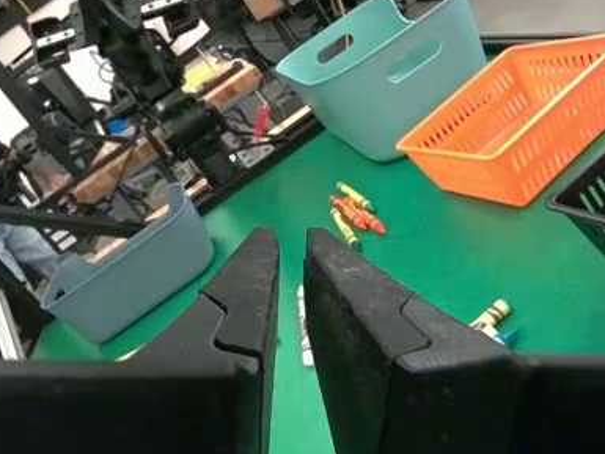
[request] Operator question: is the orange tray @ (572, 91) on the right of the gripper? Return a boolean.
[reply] True
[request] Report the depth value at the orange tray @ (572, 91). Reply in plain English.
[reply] The camera is 35.3 cm from the orange tray @ (572, 91).
